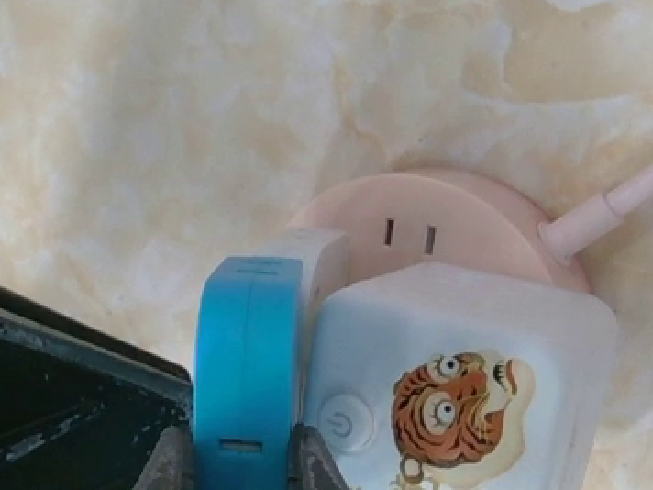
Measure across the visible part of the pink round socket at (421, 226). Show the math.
True size ≈ 7.3 cm
Endpoints: (294, 221), (538, 231)
Size in pixels = √((538 − 294)² + (231 − 221)²) = 244 px
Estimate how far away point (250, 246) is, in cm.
28.8
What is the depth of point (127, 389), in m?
0.17
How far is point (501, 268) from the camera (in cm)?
20.8
